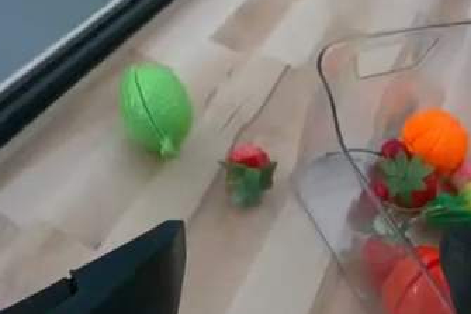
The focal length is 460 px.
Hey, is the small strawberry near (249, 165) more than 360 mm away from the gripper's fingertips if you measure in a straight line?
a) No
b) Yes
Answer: a)
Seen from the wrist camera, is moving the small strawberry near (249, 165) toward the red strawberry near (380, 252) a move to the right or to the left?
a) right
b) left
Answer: a)
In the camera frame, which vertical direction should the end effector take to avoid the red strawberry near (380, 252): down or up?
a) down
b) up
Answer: b)
